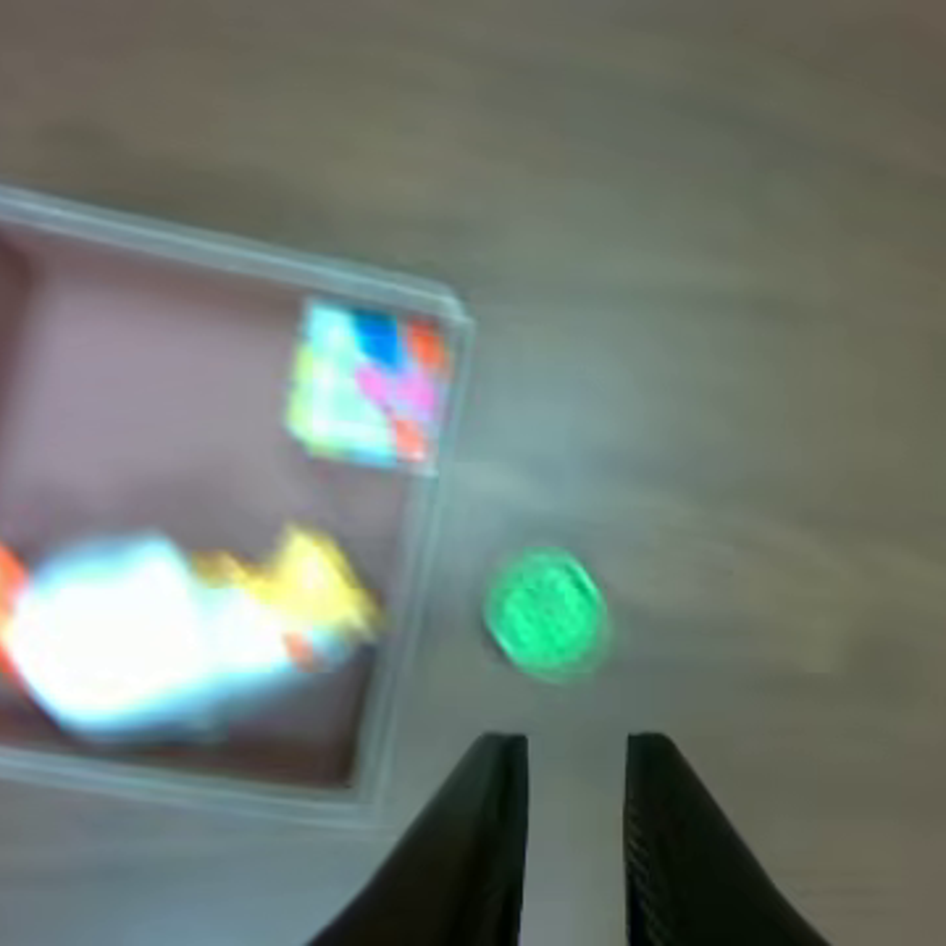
**Project the fingertip-to-green cap near (545,608) vector onto the approach axis: how long is it? In centimeters, please.**
25.3 centimeters.

**The container near (72,384) left of the gripper?**
Yes.

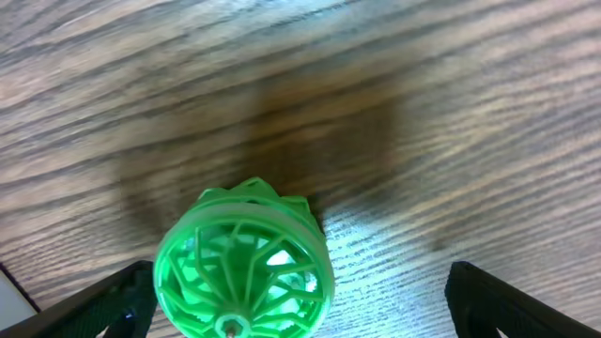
**The green cap near (245,273) left of the gripper?**
Yes.

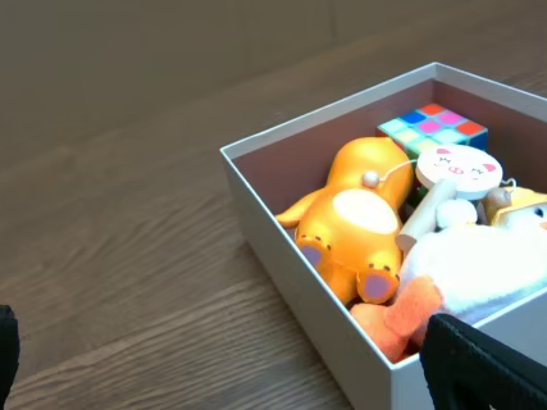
**The many-coloured cube near (431,127) left of the gripper?**
No.

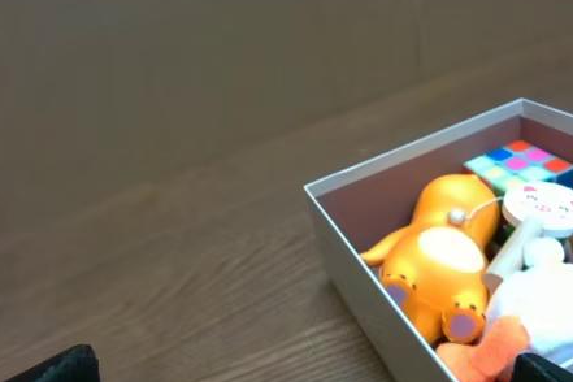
**The many-coloured cube near (517,164) left of the gripper?**
No.

